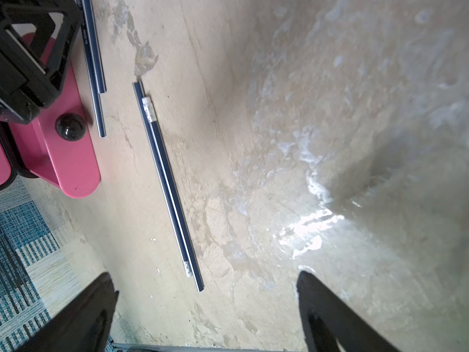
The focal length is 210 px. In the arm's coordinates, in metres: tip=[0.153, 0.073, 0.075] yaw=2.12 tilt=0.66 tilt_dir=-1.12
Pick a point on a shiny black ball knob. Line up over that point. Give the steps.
Shiny black ball knob: at (71, 127)
Where the gripper would land: (266, 215)
Gap right in the picture ≈ -0.222 m
Gap up in the picture ≈ 0.032 m
Picture right, in the arm's axes = (cos(yaw), sin(yaw)) = (cos(2.12), sin(2.12)) = (-0.522, 0.853)
Picture up, in the arm's axes = (-sin(yaw), cos(yaw)) = (-0.853, -0.522)
Move = gap right * picture right + gap up * picture up = -0.222 * (-0.522, 0.853) + 0.032 * (-0.853, -0.522) = (0.089, -0.206) m
Target = tip + move = (0.153, 0.073) + (0.089, -0.206) = (0.242, -0.133) m
Length of the move = sqrt(0.089^2 + (-0.206)^2) = 0.224 m
Lined up before the move (within 0.02 m)? 0.224 >= 0.02, so no
